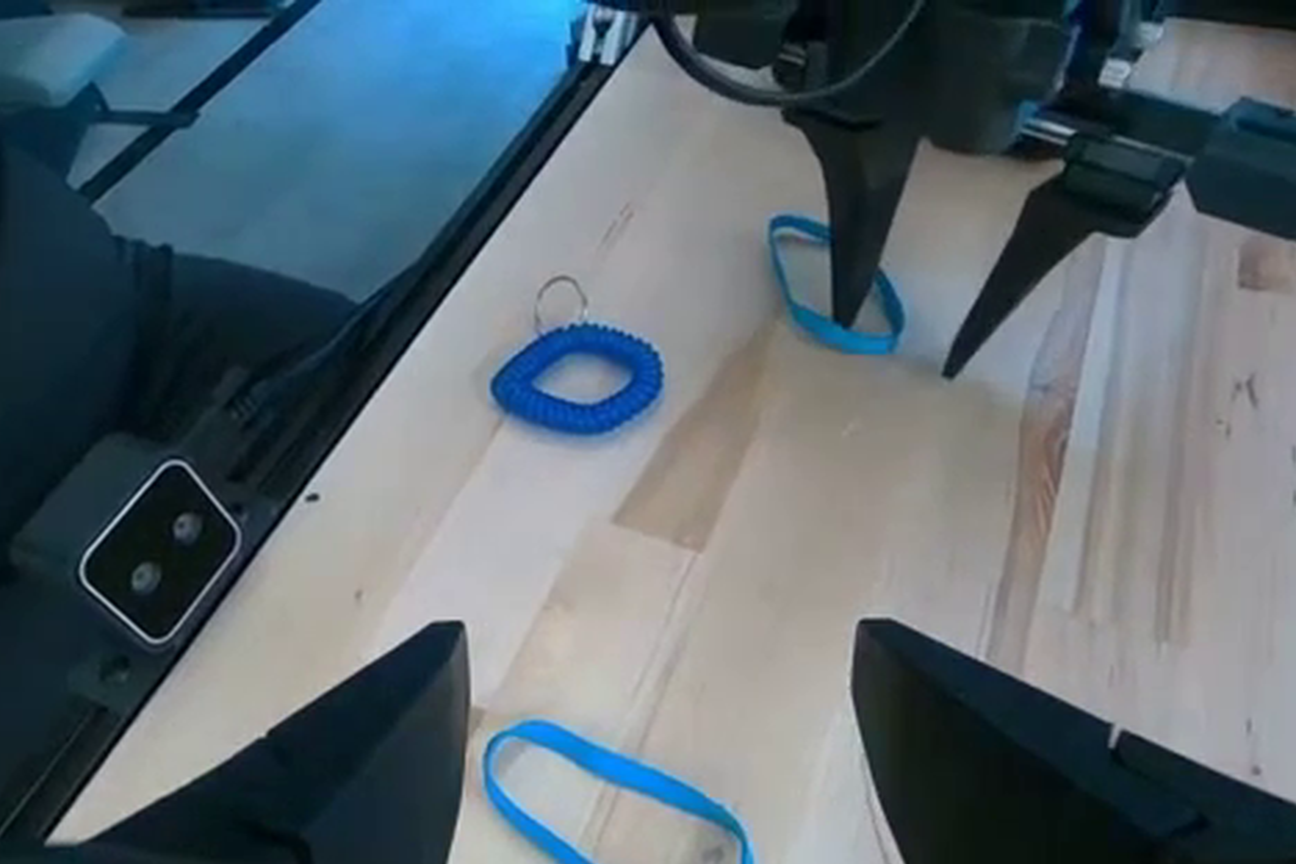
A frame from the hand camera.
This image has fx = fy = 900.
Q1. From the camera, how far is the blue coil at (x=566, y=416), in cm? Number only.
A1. 30.1

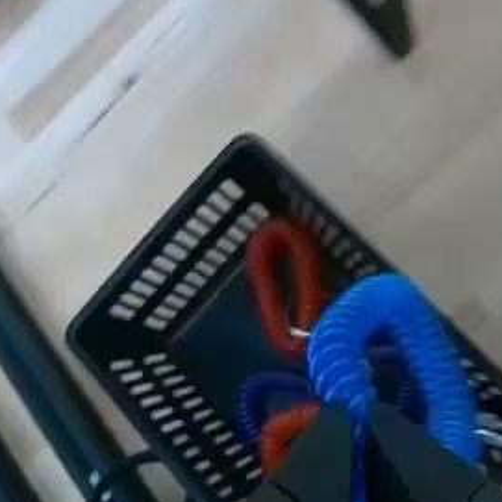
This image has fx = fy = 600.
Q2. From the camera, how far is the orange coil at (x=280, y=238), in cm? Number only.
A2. 26.8

